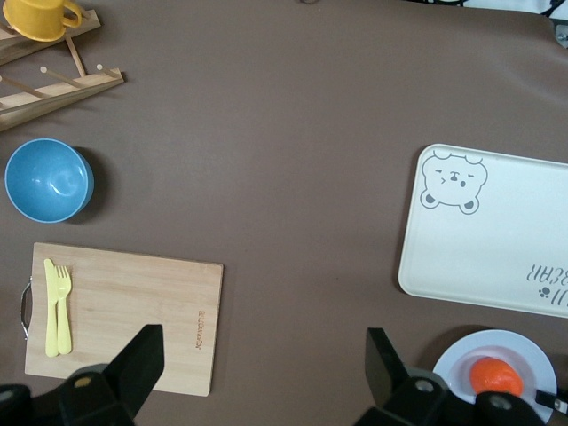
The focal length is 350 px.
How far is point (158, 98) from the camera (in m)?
0.59
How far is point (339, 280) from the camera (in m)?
0.61
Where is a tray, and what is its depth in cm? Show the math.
Position in the image: (485, 239)
Edges: (481, 304), (503, 154)
Apparent span = sqrt((503 - 481)^2 + (304 - 154)^2) = 152 px
True span: about 26.5 cm
Distance = focal length * true span / apparent span = 350 * 26.5 / 152 = 61.0 cm
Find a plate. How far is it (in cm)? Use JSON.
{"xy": [509, 346], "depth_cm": 59.4}
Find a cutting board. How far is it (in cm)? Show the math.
Position in the image: (125, 292)
Edges: (32, 308), (216, 330)
Apparent span = sqrt((216 - 32)^2 + (330 - 308)^2) = 185 px
True span: about 32.8 cm
Distance = focal length * true span / apparent span = 350 * 32.8 / 185 = 62.1 cm
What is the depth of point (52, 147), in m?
0.56
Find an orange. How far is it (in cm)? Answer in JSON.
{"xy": [492, 374], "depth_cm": 56.5}
